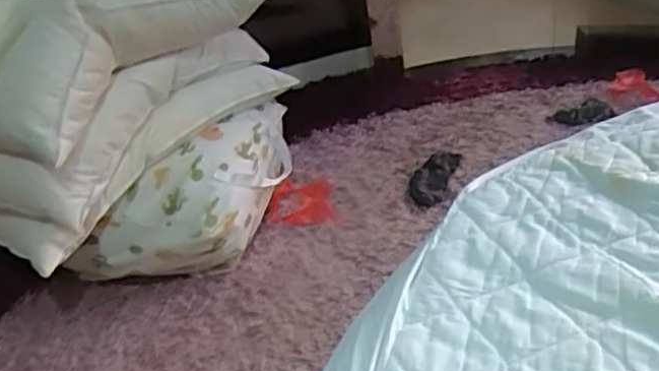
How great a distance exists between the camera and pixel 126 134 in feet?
5.088

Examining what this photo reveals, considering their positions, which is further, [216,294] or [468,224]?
[216,294]

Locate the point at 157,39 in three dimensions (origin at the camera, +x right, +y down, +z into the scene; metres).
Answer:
(-0.378, -0.332, 1.498)

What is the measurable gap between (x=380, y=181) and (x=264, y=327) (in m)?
0.565

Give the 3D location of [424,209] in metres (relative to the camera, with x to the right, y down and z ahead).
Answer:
(0.258, 0.065, 1.649)

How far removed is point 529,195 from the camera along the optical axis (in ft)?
2.823

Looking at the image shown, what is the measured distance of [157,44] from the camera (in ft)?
4.938

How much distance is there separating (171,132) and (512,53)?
1213 millimetres

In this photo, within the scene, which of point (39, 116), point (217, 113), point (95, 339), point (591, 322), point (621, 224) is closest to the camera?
point (591, 322)

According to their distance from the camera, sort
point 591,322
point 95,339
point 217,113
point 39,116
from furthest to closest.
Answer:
point 217,113
point 95,339
point 39,116
point 591,322

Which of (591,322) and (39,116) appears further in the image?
(39,116)

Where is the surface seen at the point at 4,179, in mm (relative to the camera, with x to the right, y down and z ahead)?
(-666, -13, 1444)

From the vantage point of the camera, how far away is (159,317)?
1.554 m

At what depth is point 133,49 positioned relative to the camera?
1.485 meters

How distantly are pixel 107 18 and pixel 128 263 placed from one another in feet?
1.834

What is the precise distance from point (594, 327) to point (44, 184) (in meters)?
1.179

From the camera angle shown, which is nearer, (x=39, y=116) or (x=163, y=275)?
(x=39, y=116)

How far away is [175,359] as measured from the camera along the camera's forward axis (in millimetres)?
1462

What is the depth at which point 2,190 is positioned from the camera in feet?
4.743

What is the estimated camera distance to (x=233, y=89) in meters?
1.738

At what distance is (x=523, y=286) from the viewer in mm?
742

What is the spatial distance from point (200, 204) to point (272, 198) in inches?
11.29

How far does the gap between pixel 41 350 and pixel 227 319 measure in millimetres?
414
